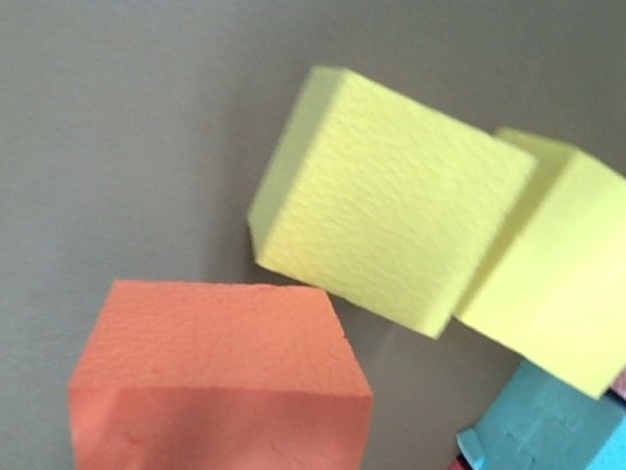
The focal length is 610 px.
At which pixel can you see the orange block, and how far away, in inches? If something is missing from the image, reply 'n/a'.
217,459, 4.6 inches
